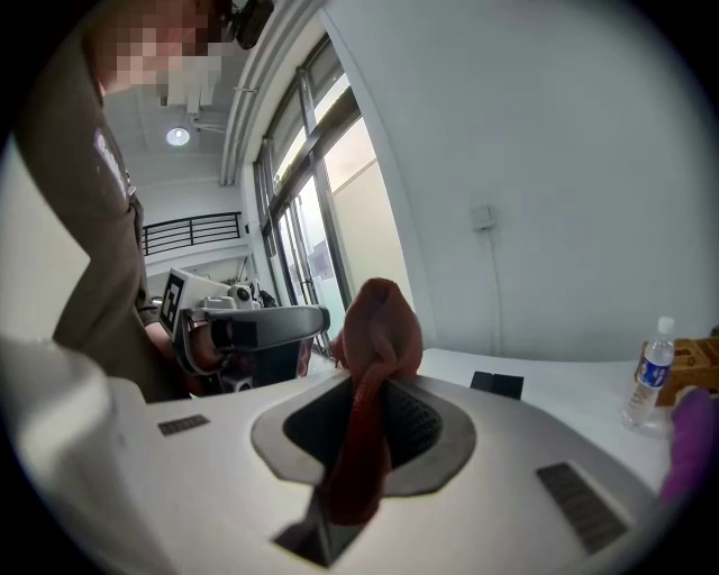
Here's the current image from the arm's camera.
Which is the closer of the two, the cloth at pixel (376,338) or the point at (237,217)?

the cloth at pixel (376,338)

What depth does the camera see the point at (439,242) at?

65.2 centimeters

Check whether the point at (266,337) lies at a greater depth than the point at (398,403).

yes

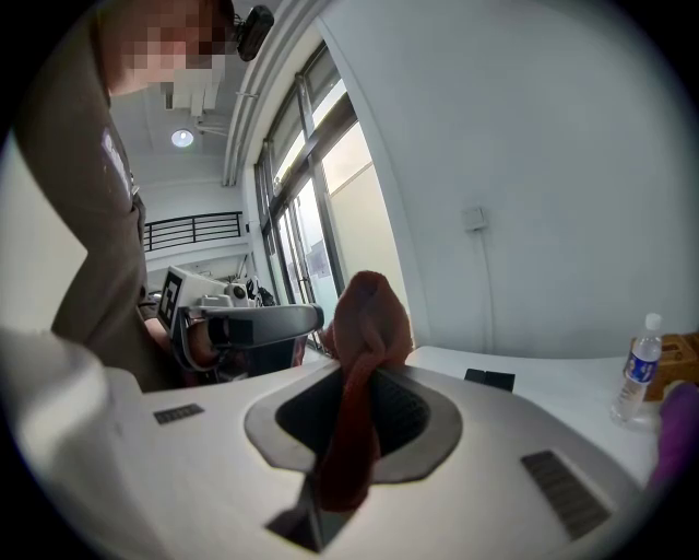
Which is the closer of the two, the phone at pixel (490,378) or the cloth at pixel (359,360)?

the cloth

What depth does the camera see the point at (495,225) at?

46.3 centimeters

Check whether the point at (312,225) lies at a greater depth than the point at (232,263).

no

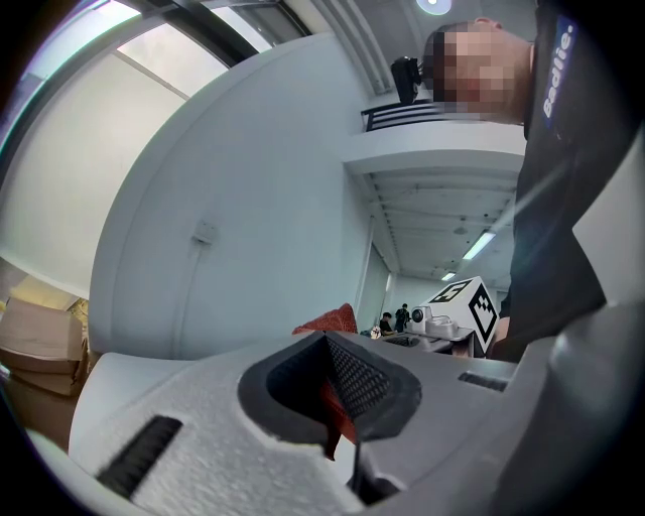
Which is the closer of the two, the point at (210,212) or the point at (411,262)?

the point at (210,212)

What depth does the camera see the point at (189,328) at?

47.1 centimeters

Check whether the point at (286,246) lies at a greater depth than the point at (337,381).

yes

